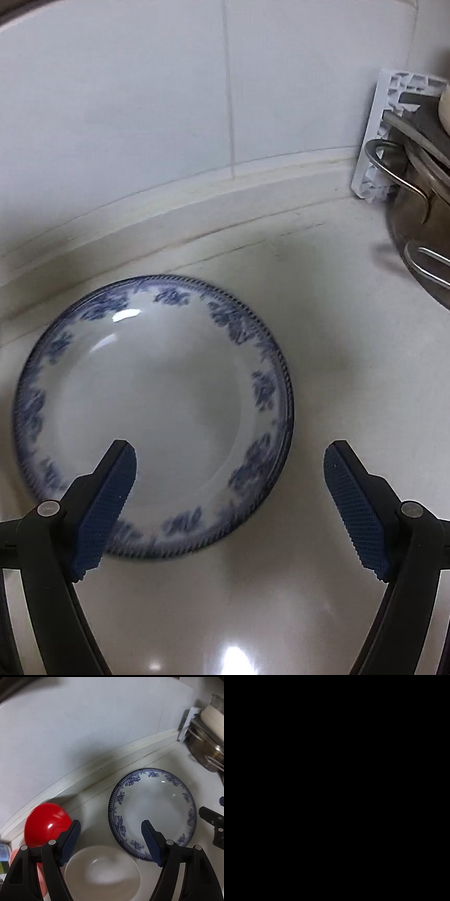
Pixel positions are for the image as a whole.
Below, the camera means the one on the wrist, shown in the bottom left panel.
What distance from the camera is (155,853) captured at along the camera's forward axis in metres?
0.07

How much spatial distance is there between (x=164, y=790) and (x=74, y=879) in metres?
0.31

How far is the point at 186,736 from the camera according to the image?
11.77 inches

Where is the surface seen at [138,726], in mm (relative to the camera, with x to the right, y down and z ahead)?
(69, -161, 236)

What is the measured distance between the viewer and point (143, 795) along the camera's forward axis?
9.81 inches

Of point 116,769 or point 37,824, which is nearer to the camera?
point 37,824

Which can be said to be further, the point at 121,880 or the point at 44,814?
the point at 44,814

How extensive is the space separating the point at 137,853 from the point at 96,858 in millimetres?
87

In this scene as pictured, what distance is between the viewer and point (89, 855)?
0.633 feet

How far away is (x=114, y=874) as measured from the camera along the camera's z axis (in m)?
0.17

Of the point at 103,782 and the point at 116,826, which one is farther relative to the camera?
the point at 103,782

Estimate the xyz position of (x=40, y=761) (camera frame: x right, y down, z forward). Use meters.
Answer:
(-0.134, -0.054, 0.164)

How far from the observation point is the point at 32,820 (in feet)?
0.61

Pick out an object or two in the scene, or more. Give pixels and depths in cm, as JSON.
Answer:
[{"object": "tiled back wall", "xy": [60, 737], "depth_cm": 15.5}, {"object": "white bowl", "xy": [102, 872], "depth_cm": 17.4}, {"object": "red bowl", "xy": [46, 823], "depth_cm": 21.0}]

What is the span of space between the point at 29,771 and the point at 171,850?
243 mm

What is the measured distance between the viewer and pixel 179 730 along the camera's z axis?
0.31 meters

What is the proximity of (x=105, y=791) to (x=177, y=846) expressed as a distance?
21.2 centimetres

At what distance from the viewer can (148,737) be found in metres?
0.28
